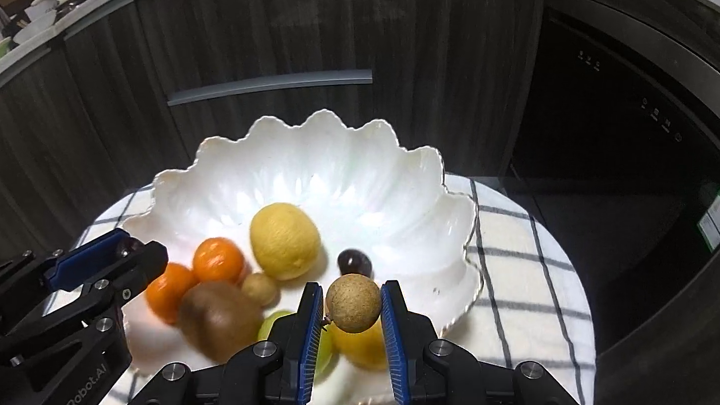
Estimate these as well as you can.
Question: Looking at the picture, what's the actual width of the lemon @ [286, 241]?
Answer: roughly 5.1 centimeters

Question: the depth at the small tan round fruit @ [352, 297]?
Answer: roughly 10.9 centimeters

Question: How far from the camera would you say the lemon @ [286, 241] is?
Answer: roughly 21.3 centimeters

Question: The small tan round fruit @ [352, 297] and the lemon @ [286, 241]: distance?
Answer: roughly 11.4 centimeters

